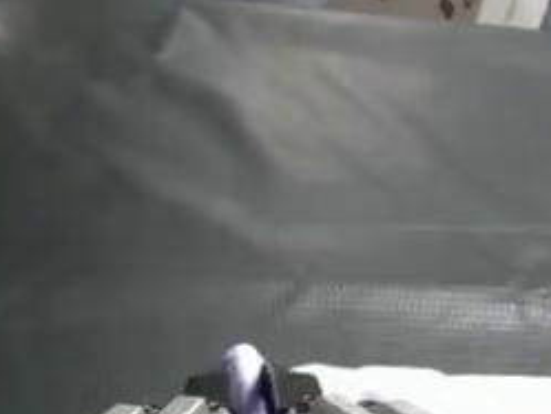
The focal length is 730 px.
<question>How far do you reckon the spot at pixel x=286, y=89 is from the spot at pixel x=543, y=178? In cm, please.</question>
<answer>12.2 cm or so.</answer>
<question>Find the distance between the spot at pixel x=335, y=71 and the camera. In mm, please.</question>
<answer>Roughly 366 mm from the viewpoint.</answer>
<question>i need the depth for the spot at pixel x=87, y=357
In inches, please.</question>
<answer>Maybe 8.9 in.</answer>
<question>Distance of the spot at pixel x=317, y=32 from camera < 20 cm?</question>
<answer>No.</answer>
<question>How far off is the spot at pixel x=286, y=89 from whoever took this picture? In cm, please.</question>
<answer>The camera is 34.9 cm from the spot at pixel x=286, y=89.</answer>
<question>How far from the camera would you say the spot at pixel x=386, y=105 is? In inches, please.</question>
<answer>The spot at pixel x=386, y=105 sits about 13.8 in away.</answer>
